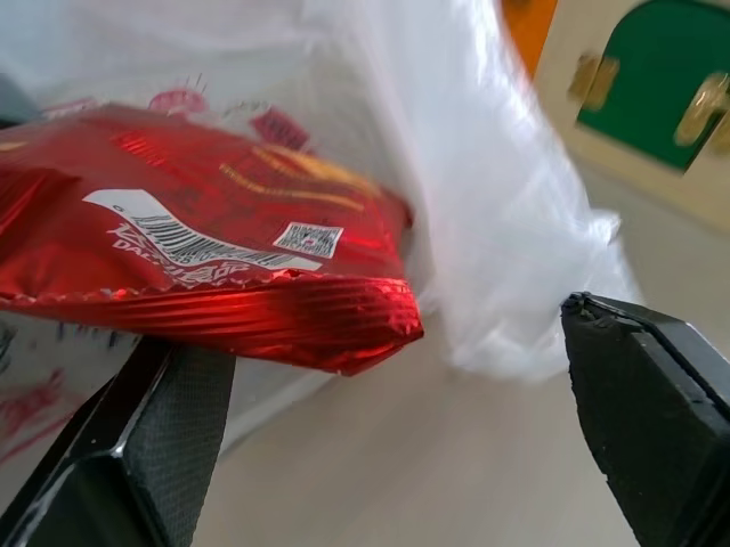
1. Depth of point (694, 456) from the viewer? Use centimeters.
6.1 centimeters
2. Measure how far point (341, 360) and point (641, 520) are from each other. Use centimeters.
5.4 centimeters
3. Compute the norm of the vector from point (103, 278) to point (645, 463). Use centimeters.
8.6 centimeters
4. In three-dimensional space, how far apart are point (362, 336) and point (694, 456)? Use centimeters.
4.8 centimeters
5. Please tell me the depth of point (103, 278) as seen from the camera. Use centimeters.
6.4 centimeters
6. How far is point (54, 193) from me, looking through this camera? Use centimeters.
8.1 centimeters
